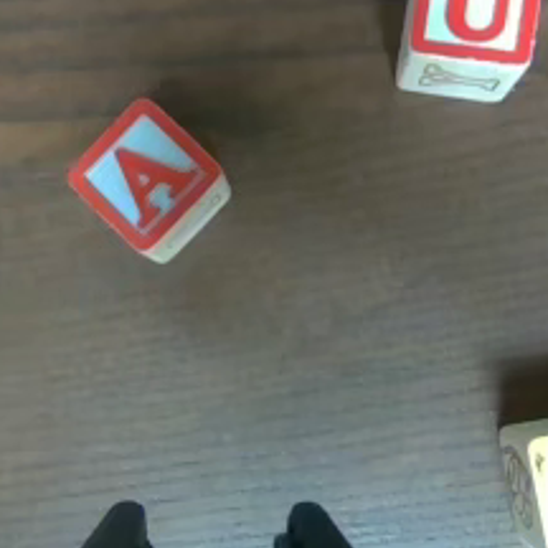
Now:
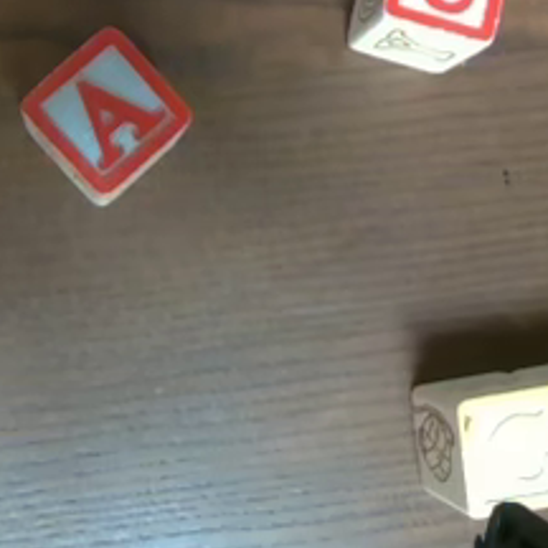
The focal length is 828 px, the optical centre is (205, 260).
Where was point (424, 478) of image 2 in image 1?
[516, 526]
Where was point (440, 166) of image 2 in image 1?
[506, 196]
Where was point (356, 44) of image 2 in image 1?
[403, 84]
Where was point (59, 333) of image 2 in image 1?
[131, 385]
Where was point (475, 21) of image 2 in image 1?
[509, 45]
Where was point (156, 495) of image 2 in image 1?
[229, 541]
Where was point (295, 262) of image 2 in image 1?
[357, 305]
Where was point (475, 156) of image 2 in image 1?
[546, 182]
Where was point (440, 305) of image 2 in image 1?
[518, 341]
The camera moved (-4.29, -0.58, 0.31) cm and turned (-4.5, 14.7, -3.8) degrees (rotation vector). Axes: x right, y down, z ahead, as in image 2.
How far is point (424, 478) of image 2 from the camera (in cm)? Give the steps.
Match in image 1: (516, 526)
Lens distortion: small
Without the rotation = (516, 526) rotated by (4.5, -14.7, 3.8) degrees = (272, 455)
Shift in x = 272 - 424 = -152 px
Pixels from centre = 272 - 205 = 67 px
Depth = (focal length * move right - pixels from centre * move ahead) / shift = (828 * (-4.29) - 67 * 0.31) / (-152) = (-3552.12 - 20.77) / (-152) = -3572.89 / (-152) = 23.5 cm
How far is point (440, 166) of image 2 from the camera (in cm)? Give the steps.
Match in image 1: (506, 196)
Lens distortion: small
Without the rotation = (506, 196) rotated by (4.5, -14.7, 3.8) degrees = (288, 148)
Shift in x = 288 - 440 = -152 px
Pixels from centre = 288 - 205 = 83 px
Depth = (focal length * move right - pixels from centre * move ahead) / shift = (828 * (-4.29) - 83 * 0.31) / (-152) = (-3552.12 - 25.73) / (-152) = -3577.85 / (-152) = 23.5 cm
